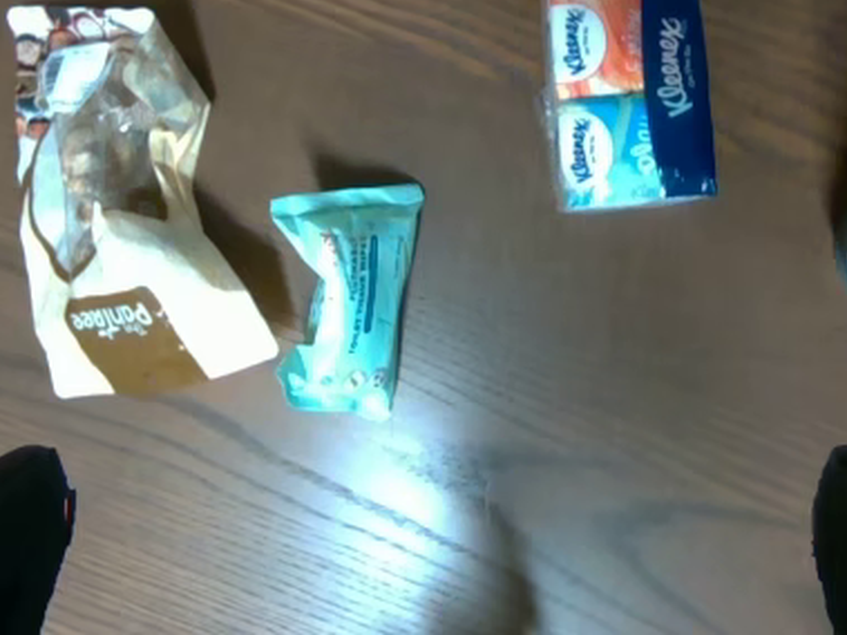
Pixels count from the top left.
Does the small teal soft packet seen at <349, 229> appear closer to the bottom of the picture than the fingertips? no
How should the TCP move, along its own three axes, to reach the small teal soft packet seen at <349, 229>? 0.031 m to the left, then 0.088 m down, then 0.261 m forward
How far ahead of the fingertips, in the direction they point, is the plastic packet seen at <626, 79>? 0.265 m
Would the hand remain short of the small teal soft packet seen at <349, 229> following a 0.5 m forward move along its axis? no
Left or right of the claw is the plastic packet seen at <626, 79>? right
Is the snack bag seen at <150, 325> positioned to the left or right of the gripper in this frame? left
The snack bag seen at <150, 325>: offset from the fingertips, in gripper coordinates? 0.138 m to the left, then 0.141 m down, then 0.253 m forward
